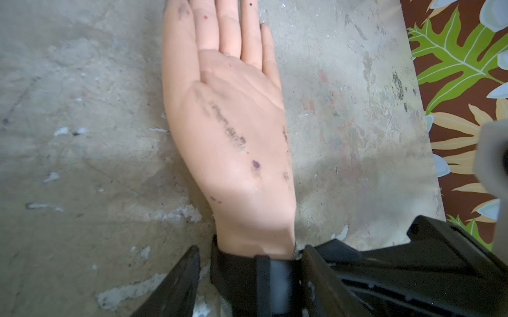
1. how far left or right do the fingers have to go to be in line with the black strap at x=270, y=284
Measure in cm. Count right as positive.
0.9
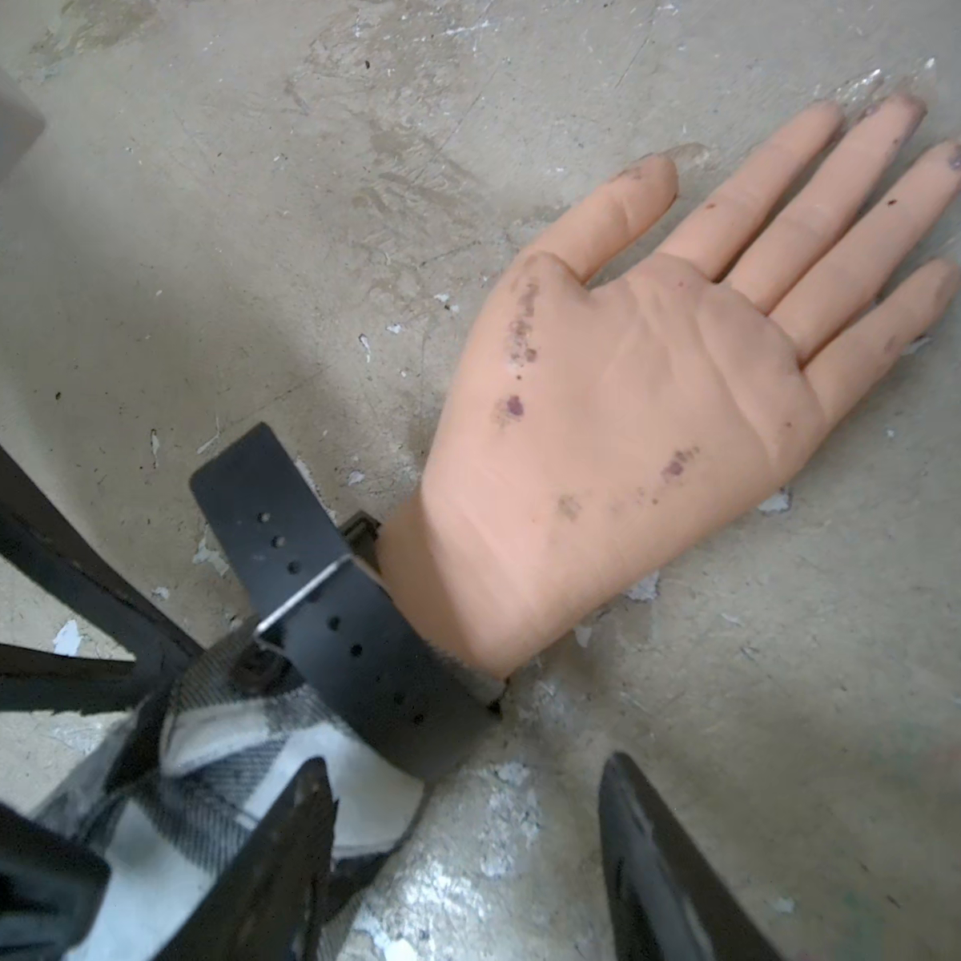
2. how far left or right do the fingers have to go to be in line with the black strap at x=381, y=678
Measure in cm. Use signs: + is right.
-1.6
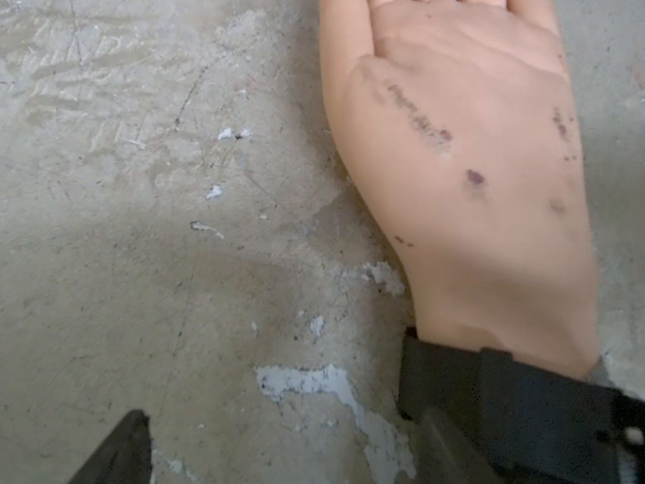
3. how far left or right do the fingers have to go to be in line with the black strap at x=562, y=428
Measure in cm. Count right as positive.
6.2
